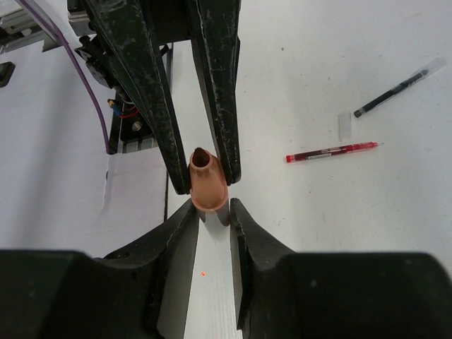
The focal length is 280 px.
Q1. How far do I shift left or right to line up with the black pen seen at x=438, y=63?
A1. 300mm to the right, approximately.

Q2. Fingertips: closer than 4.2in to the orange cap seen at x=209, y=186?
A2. Yes

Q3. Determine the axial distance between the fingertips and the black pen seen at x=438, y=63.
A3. About 280mm along the axis.

